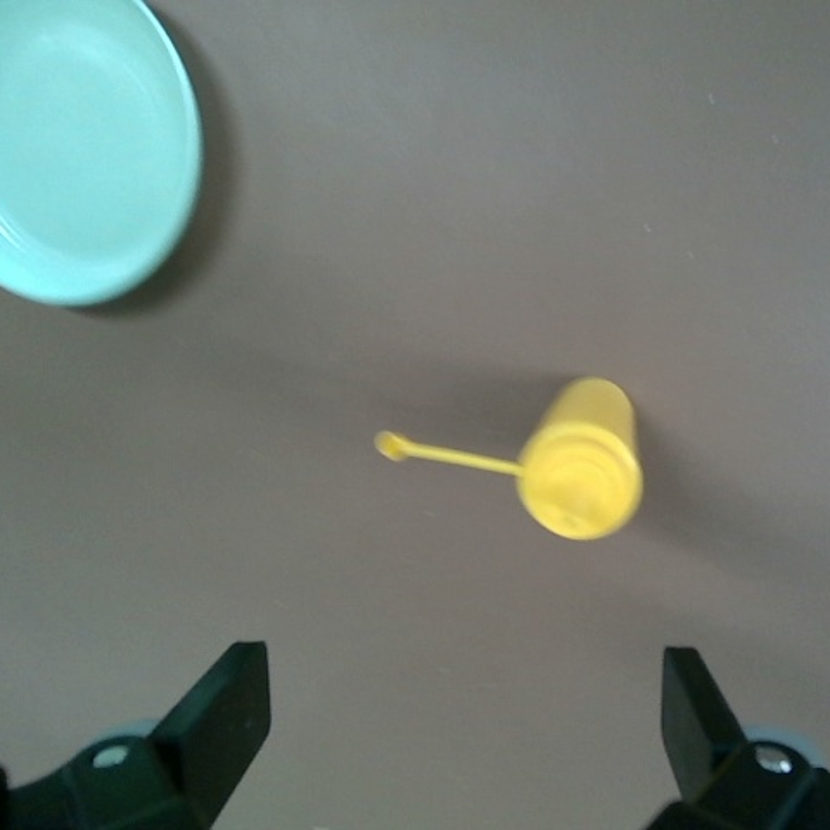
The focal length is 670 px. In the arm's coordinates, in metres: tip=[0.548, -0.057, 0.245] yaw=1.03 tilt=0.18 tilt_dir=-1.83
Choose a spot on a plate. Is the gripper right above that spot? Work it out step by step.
Plate: at (80, 120)
Where the gripper would land: (532, 522)
Offset right in the picture ≈ -0.301 m
Offset up in the picture ≈ 0.206 m
Picture right, in the arm's axes = (cos(yaw), sin(yaw)) = (cos(1.03), sin(1.03)) = (0.515, 0.857)
Picture up, in the arm's axes = (-sin(yaw), cos(yaw)) = (-0.857, 0.515)
Move = offset right × picture right + offset up × picture up = -0.301 × (0.515, 0.857) + 0.206 × (-0.857, 0.515) = (-0.332, -0.152) m
New position = tip + move = (0.548, -0.057) + (-0.332, -0.152) = (0.216, -0.209) m
Length of the move = √((-0.332)² + (-0.152)²) = 0.365 m
Lined up (within 0.02 m)? 0.365 ≥ 0.02, so no
